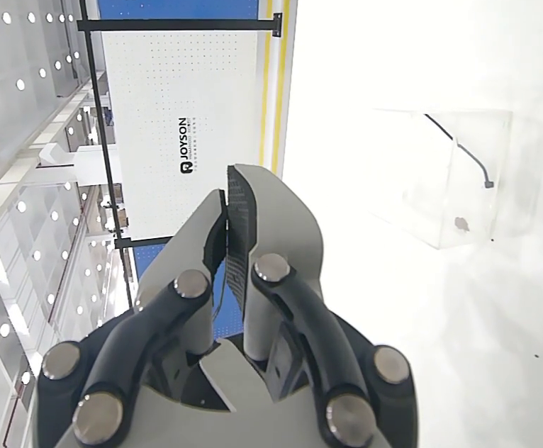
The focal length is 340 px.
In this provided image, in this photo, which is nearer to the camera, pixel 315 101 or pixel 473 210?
pixel 473 210

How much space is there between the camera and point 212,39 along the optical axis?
1723 mm

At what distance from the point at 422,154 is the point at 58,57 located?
8678 mm

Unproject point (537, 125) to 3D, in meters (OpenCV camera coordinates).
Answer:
(0.164, -0.058, 0.214)

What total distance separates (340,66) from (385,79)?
0.09m

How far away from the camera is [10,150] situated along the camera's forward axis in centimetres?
502.4

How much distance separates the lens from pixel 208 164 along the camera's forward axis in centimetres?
203.4

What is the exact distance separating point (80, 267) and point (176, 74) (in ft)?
18.26

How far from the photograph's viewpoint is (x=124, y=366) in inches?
2.92

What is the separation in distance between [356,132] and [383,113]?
0.05 metres

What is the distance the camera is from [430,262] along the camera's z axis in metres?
0.33

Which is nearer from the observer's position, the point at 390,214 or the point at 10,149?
the point at 390,214

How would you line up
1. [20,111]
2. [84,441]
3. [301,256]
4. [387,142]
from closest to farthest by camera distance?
[84,441]
[301,256]
[387,142]
[20,111]

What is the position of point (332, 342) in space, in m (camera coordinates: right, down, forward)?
(0.013, 0.027, 0.082)

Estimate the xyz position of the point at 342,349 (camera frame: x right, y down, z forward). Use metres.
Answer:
(0.015, 0.028, 0.081)

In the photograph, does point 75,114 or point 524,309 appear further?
point 75,114

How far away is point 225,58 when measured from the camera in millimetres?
1794

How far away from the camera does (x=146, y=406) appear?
7.0 centimetres

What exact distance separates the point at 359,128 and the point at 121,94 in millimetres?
1668

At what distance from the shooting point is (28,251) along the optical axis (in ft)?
16.37

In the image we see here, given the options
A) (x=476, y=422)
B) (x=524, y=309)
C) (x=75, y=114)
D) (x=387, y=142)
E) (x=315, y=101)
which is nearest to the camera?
(x=524, y=309)

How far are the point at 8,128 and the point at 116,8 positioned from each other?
5331mm

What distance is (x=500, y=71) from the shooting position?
0.744ft
